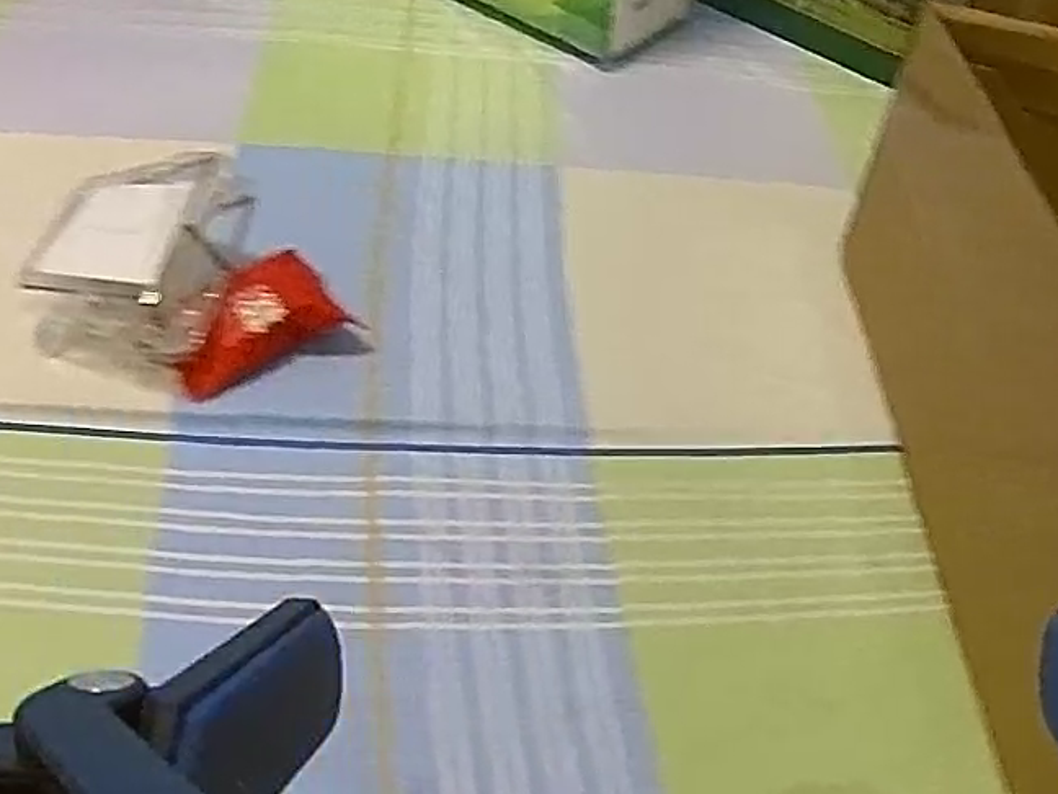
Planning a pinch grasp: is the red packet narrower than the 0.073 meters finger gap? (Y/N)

Y

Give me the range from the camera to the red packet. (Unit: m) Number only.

0.400

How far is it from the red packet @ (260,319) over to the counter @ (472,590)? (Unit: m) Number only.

0.122

